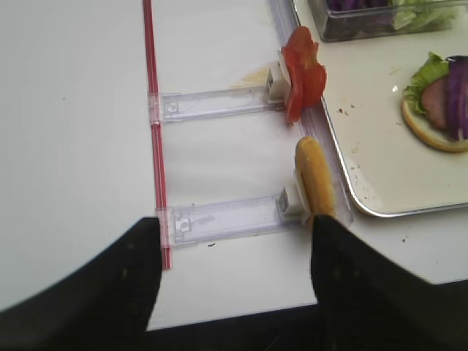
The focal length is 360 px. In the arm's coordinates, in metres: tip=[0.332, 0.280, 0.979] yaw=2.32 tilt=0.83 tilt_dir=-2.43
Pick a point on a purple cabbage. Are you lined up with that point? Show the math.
Purple cabbage: at (457, 82)
Going straight down, the gripper lands at: (224, 299)
Error right in the image ≈ 0.237 m
Error up in the image ≈ 0.205 m
Image right, in the arm's axes = (cos(yaw), sin(yaw)) = (cos(2.32), sin(2.32)) = (-0.681, 0.732)
Image up, in the arm's axes = (-sin(yaw), cos(yaw)) = (-0.732, -0.681)
Move = error right × image right + error up × image up = 0.237 × (-0.681, 0.732) + 0.205 × (-0.732, -0.681) = (-0.311, 0.034) m
Target = tip + move = (0.332, 0.280) + (-0.311, 0.034) = (0.021, 0.314) m
Length of the move = √((-0.311)² + 0.034²) = 0.313 m
Lined up (within 0.02 m)? 0.313 ≥ 0.02, so no
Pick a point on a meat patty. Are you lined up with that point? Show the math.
Meat patty: at (433, 99)
Going straight down, the gripper lands at: (224, 299)
Error right in the image ≈ 0.219 m
Error up in the image ≈ 0.195 m
Image right, in the arm's axes = (cos(yaw), sin(yaw)) = (cos(2.32), sin(2.32)) = (-0.681, 0.732)
Image up, in the arm's axes = (-sin(yaw), cos(yaw)) = (-0.732, -0.681)
Move = error right × image right + error up × image up = 0.219 × (-0.681, 0.732) + 0.195 × (-0.732, -0.681) = (-0.292, 0.028) m
Target = tip + move = (0.332, 0.280) + (-0.292, 0.028) = (0.040, 0.308) m
Length of the move = √((-0.292)² + 0.028²) = 0.293 m
Lined up (within 0.02 m)? 0.293 ≥ 0.02, so no
